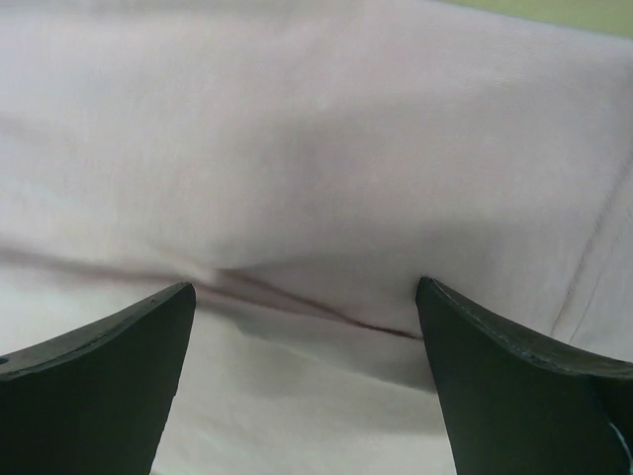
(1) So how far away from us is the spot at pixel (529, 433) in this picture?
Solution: Depth: 0.072 m.
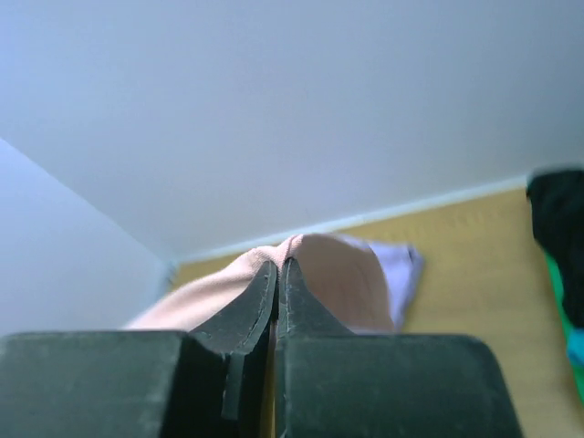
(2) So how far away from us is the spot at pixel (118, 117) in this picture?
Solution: Depth: 0.685 m.
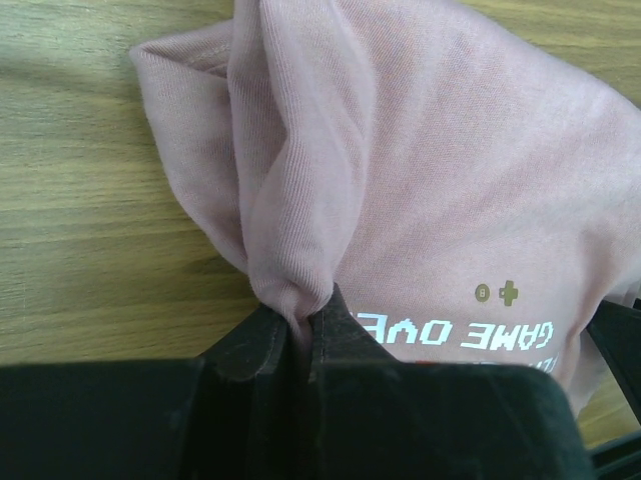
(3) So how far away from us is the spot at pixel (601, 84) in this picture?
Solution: Depth: 0.162 m.
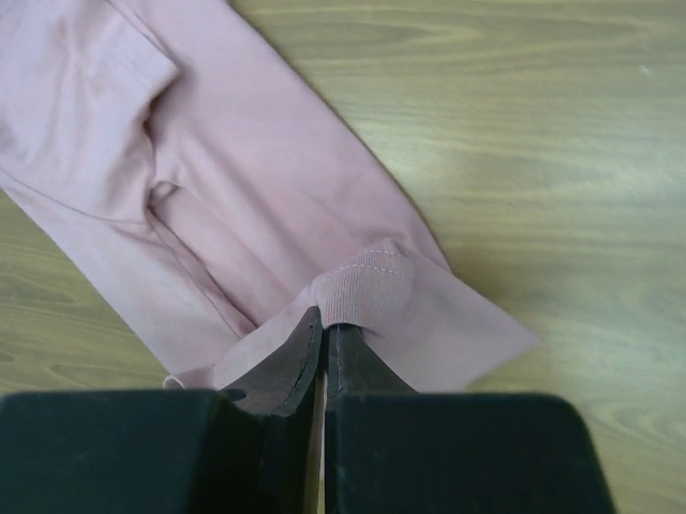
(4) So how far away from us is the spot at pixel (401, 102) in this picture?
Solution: Depth: 0.256 m.
